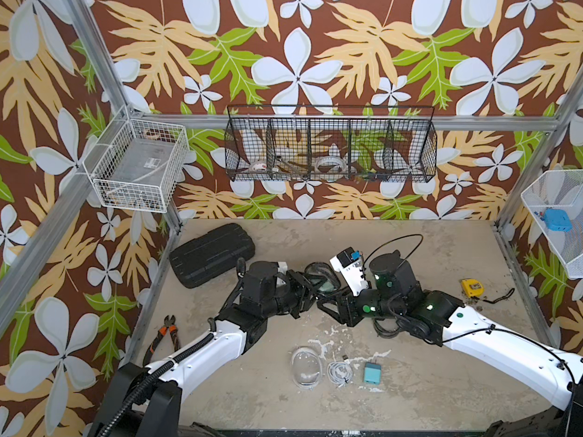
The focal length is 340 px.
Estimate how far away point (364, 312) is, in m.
0.664
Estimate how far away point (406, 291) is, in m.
0.586
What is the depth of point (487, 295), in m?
1.044
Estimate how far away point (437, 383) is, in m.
0.878
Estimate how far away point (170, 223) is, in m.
1.237
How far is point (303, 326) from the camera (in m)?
0.977
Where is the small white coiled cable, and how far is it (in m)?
(341, 373), 0.891 m
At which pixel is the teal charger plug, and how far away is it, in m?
(372, 373), 0.873 m
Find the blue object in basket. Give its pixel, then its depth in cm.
(555, 219), 87.2 cm
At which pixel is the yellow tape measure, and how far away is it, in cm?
(472, 288), 103.1 cm
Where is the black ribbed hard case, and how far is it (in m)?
(230, 244), 1.098 m
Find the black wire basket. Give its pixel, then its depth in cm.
(271, 144), 98.5 cm
